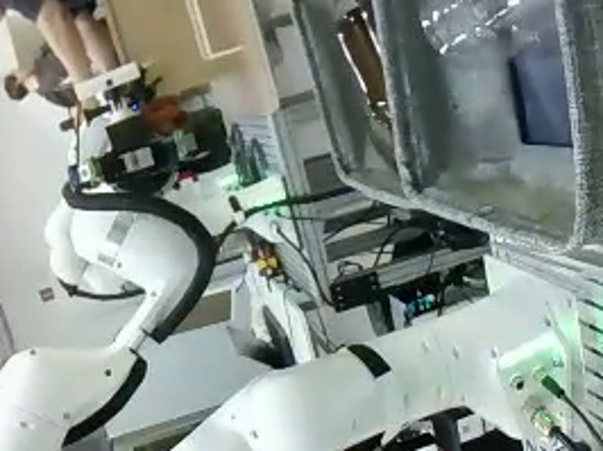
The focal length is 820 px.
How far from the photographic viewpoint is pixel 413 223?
2.53 metres

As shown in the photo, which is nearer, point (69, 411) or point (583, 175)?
point (583, 175)

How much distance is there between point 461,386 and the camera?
93.8cm

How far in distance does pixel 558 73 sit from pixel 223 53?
1.87m

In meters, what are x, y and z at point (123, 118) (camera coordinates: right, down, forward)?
(-0.200, -0.122, 0.908)

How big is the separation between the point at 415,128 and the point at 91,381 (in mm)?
546

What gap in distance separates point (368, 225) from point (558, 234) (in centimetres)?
212.0

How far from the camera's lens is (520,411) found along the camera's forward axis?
3.039 ft

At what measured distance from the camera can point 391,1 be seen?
61.2cm

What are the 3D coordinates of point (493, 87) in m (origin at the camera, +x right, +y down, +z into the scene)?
(0.147, -0.107, 0.612)

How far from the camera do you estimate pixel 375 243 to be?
8.304ft

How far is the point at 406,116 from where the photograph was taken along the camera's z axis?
2.061 feet

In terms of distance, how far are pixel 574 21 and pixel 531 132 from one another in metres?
0.26

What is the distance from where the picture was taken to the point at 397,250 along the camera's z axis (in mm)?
2530

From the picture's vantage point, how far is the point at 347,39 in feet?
2.51

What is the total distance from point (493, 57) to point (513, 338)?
420 millimetres

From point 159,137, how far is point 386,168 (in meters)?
0.25

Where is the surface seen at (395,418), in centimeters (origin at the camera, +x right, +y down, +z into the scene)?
(11.0, 22.1, 92.6)

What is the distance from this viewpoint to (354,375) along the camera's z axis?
91.4 cm
